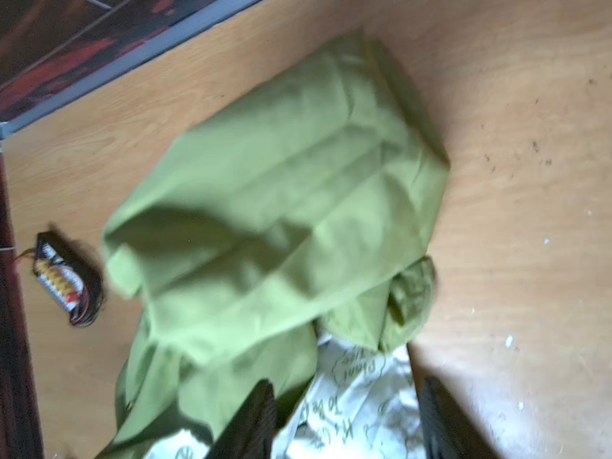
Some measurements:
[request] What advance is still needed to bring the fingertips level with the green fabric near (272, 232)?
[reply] About 79 mm, forward only.
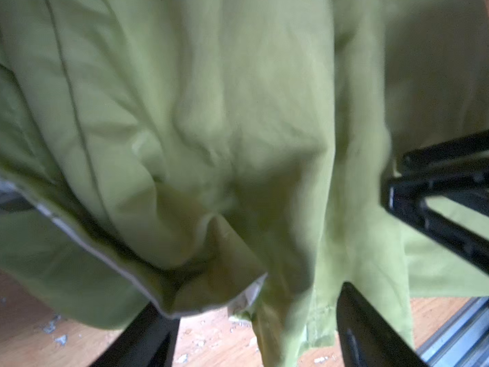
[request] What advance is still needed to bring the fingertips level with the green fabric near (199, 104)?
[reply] About 39 mm, forward only.
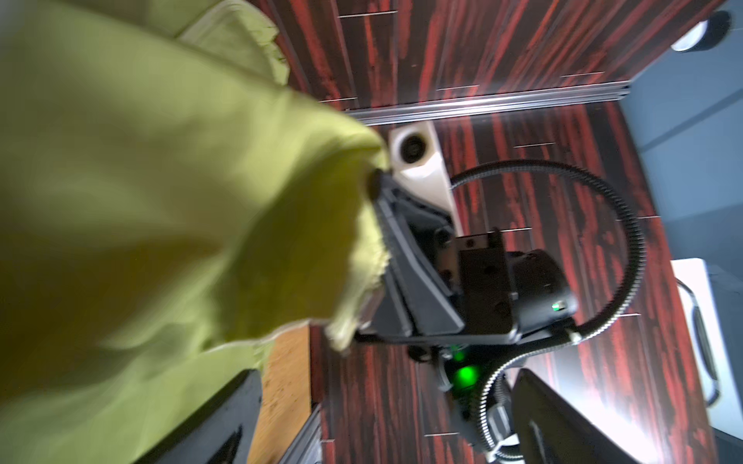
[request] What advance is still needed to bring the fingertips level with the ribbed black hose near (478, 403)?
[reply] About 58 mm, forward only.
